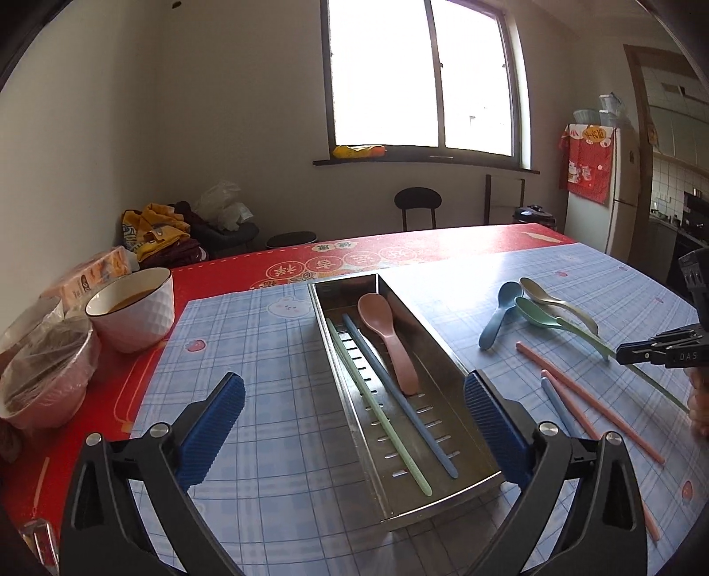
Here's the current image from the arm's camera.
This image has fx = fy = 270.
Taking depth into account, what's the distance between pixel (222, 264) and pixel (137, 383)? (Unit: centimeters) A rough figure will do.
About 36 cm, straight-line.
Estimate the distance from the camera to pixel (137, 383). (Unit: centimeters) A rough figure will do.
The depth is 23 cm.
From this vantage point, how far off is pixel (407, 224)? (Unit: centimeters) A rough figure will do.
138 cm, roughly.
